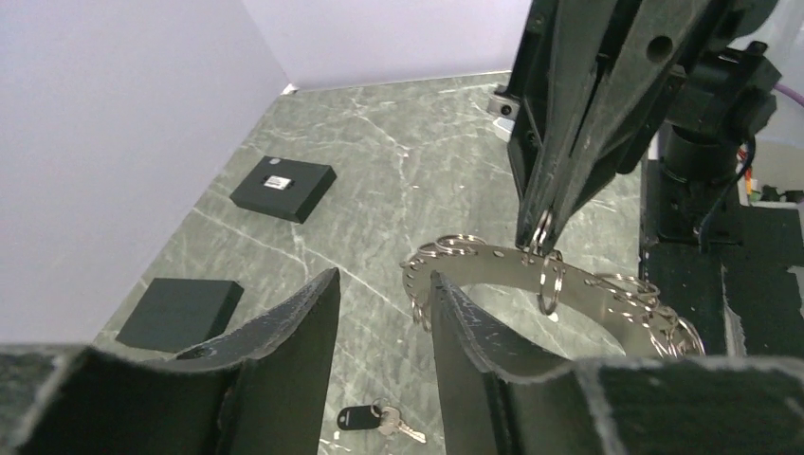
From the fingertips, how far forward (along the gripper axis) is the key at <392, 426>? Answer in a sentence.
Along the tool axis, the key at <392, 426> sits beyond the tool tip by 2.0 centimeters.

